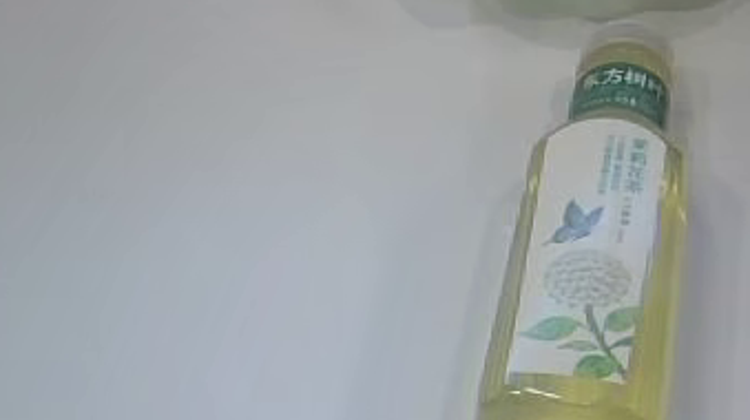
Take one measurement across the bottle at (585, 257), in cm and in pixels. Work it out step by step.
Real size ≈ 5.9 cm
Edge pixels: (512, 250), (680, 268)
Apparent size = sqrt((680 - 512)^2 + (268 - 250)^2) = 169 px
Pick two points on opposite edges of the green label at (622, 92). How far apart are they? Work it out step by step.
Real size ≈ 3.8 cm
Edge pixels: (575, 88), (668, 96)
Apparent size = sqrt((668 - 575)^2 + (96 - 88)^2) = 93 px
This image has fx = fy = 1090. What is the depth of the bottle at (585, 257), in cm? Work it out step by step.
Depth = focal length * real size / apparent size = 1090 * 5.9 / 169 = 38.1 cm
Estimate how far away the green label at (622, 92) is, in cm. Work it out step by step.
Depth = focal length * real size / apparent size = 1090 * 3.8 / 93 = 44.5 cm
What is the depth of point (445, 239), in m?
0.463
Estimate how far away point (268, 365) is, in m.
0.433
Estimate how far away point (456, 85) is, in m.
0.522
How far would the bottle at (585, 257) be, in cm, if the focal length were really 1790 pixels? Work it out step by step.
Depth = focal length * real size / apparent size = 1790 * 5.9 / 169 = 62.5 cm
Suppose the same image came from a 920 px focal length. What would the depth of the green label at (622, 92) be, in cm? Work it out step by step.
Depth = focal length * real size / apparent size = 920 * 3.8 / 93 = 37.6 cm
